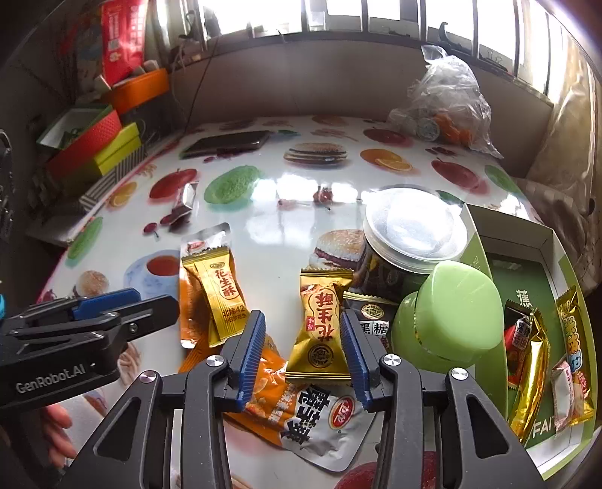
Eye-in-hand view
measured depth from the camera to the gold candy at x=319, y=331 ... 13.0 cm
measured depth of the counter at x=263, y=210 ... 23.7 cm
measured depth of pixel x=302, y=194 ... 25.1 cm
